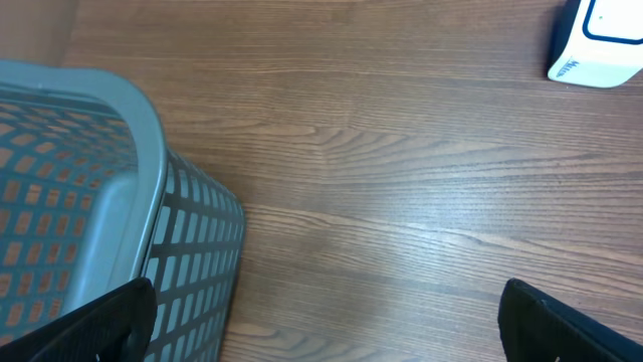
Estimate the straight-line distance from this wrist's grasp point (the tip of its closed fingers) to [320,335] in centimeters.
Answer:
37.1

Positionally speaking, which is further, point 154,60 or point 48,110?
point 154,60

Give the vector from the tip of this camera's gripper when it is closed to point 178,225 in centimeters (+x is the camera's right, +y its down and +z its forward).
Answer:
(-11.3, 0.0, 16.1)

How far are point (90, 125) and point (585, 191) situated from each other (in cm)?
56.4

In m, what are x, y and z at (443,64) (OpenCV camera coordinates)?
(0.173, -0.169, 0.469)

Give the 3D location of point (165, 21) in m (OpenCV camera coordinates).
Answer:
(-0.274, -0.278, 0.560)

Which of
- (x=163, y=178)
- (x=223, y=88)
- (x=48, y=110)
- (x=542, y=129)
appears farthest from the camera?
(x=223, y=88)

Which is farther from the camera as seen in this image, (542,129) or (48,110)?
(542,129)

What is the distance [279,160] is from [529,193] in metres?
0.340

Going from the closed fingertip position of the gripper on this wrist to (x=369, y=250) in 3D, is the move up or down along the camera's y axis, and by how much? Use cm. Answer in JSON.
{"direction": "down", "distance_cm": 5.8}

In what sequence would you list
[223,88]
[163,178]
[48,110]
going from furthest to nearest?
[223,88]
[48,110]
[163,178]

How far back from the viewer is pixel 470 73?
0.460m

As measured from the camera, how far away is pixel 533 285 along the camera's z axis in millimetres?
399

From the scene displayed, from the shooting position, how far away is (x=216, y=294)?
1.231 feet

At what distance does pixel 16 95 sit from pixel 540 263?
55.3 centimetres

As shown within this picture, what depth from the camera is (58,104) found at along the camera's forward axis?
0.810 ft

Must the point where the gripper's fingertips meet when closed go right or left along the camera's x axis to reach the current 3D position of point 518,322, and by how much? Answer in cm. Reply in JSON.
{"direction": "right", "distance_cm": 5.2}

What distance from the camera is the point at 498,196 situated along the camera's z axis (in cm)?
42.4

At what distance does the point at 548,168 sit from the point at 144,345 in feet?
1.582

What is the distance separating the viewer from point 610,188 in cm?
40.6

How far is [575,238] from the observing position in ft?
1.318

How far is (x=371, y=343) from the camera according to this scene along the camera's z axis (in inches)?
16.37

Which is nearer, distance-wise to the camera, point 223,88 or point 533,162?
point 533,162

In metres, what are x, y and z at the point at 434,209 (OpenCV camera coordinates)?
(0.148, 0.036, 0.434)

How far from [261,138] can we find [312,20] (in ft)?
0.676

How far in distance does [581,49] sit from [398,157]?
247 millimetres

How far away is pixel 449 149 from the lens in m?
0.445
